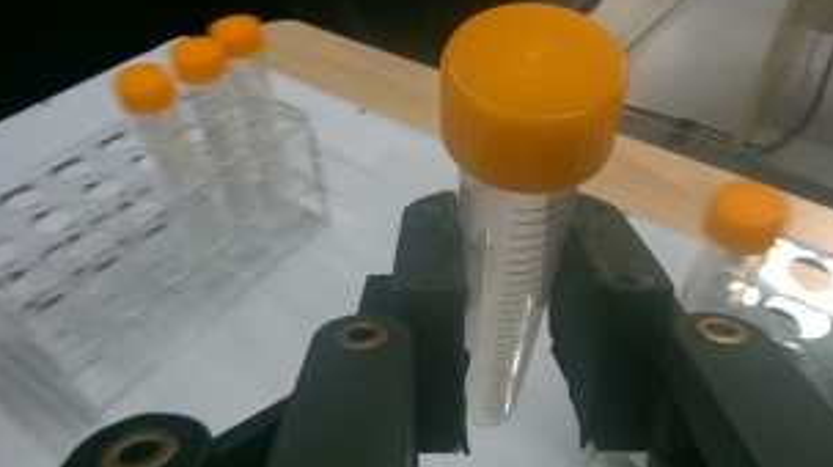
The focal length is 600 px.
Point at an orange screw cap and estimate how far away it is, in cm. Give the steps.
Location: (147, 92)
Endpoints: (118, 97), (170, 80)
Size in pixels = sqrt((170 - 118)^2 + (97 - 80)^2) = 55 px
Physical size: about 2.0 cm
Distance = focal length * physical size / size in pixels = 600 * 2.0 / 55 = 21.8 cm
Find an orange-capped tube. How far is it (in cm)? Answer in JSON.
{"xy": [531, 61], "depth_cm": 5.7}
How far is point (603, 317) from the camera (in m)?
0.075
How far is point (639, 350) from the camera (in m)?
0.076
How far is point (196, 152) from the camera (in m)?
0.274
